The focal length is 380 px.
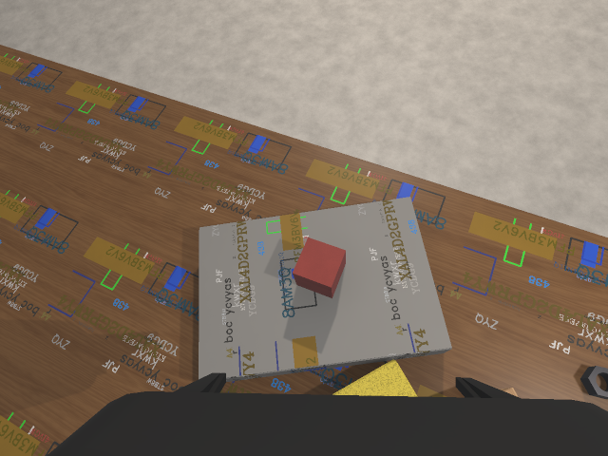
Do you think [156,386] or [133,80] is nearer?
[156,386]

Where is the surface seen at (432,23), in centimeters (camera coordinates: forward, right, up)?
(145.3, 49.1, 78.1)

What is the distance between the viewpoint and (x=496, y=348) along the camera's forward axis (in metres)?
0.382

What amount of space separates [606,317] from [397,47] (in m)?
1.280

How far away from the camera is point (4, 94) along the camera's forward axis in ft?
1.989

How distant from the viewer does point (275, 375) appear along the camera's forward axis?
39.0 cm

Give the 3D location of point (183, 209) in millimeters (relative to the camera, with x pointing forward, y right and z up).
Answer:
(485, -153, 24)

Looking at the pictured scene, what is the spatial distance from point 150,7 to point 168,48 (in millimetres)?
298

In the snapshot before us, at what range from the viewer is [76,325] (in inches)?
17.02

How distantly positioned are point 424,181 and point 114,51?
5.127ft

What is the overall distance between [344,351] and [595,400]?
0.238 metres

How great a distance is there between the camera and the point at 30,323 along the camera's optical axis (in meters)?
0.438

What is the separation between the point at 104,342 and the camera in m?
0.421

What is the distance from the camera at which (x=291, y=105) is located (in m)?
1.341

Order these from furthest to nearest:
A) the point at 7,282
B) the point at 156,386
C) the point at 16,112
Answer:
the point at 16,112, the point at 7,282, the point at 156,386

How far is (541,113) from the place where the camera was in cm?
123.2

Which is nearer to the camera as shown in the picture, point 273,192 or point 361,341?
point 361,341
